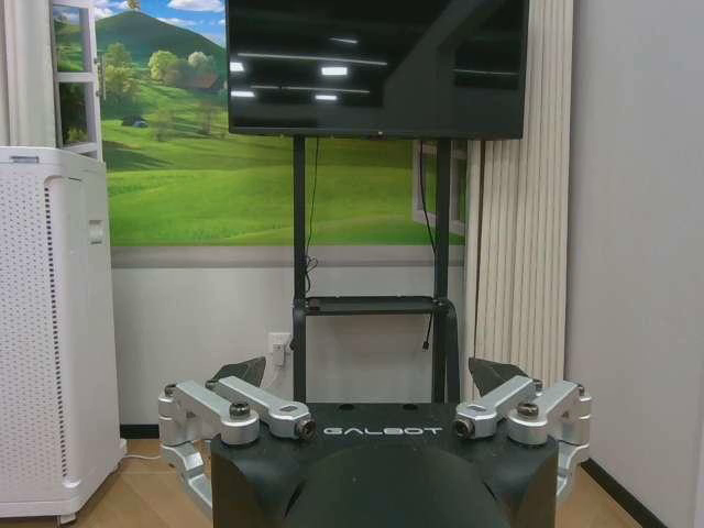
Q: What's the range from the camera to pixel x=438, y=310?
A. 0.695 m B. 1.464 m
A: B
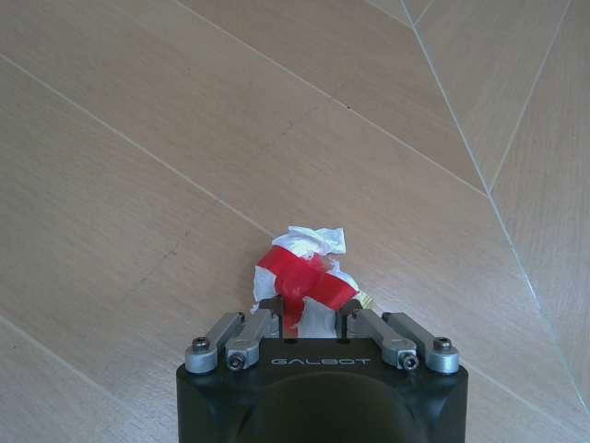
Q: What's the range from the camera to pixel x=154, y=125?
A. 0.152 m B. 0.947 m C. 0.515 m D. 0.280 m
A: D
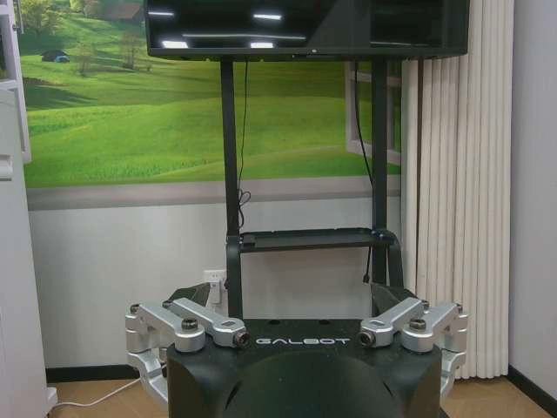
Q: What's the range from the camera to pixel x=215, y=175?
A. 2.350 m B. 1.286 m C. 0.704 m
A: B
